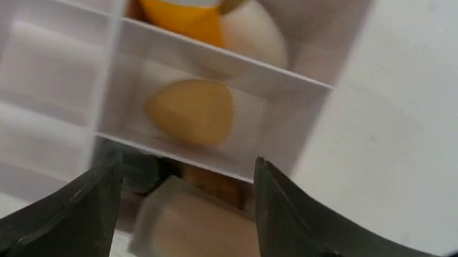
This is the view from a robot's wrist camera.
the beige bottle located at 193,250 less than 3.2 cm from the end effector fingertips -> No.
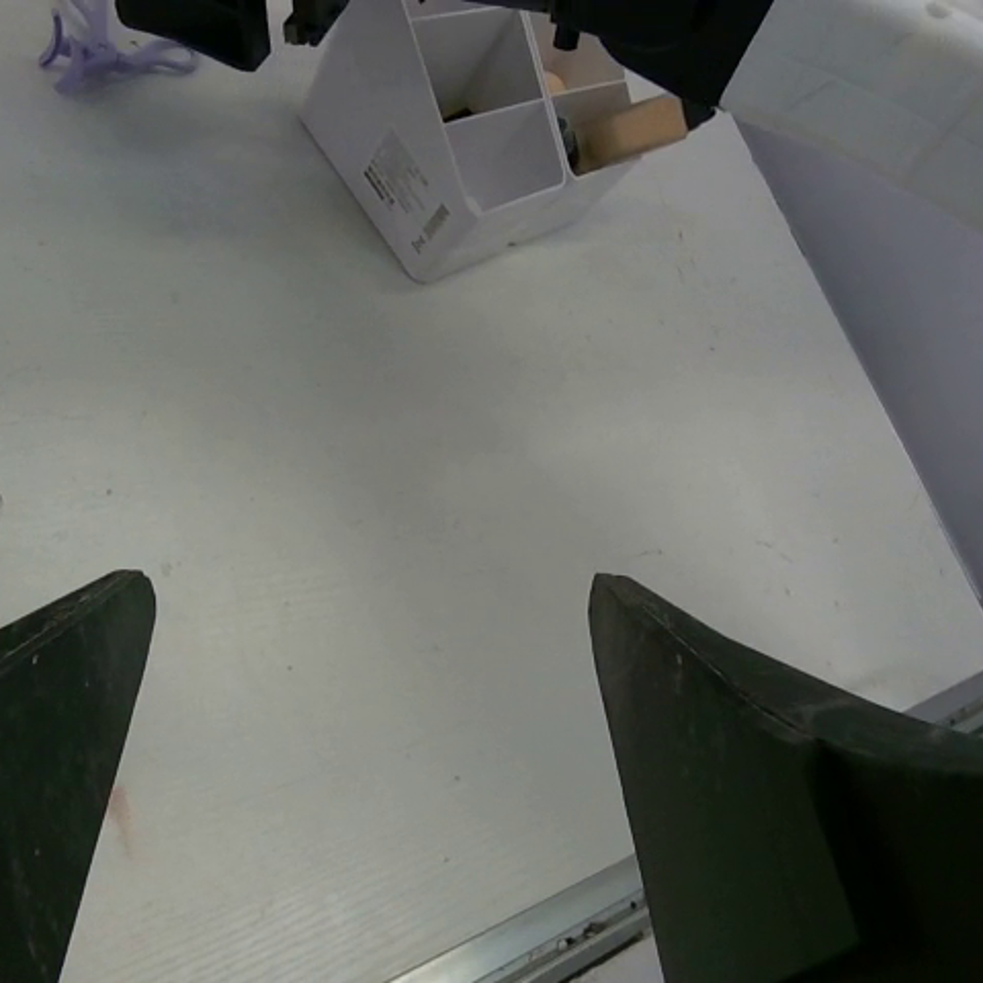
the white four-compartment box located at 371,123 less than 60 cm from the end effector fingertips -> Yes.
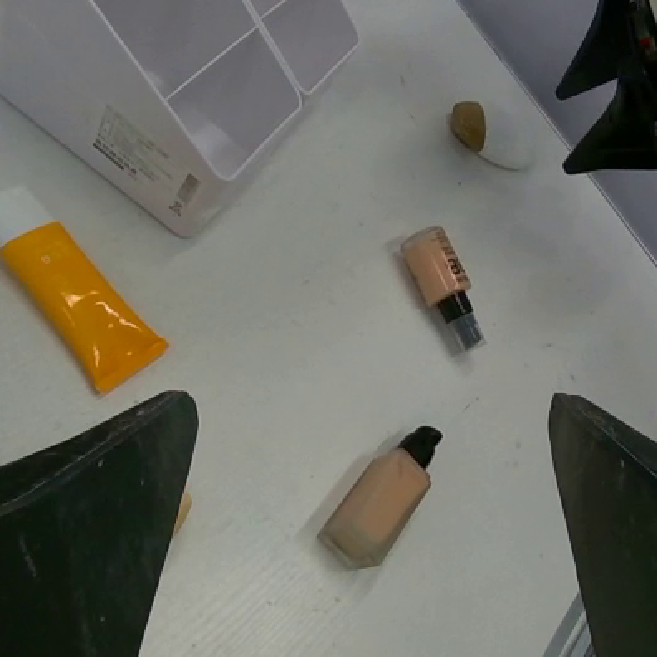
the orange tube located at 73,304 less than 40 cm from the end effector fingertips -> Yes.
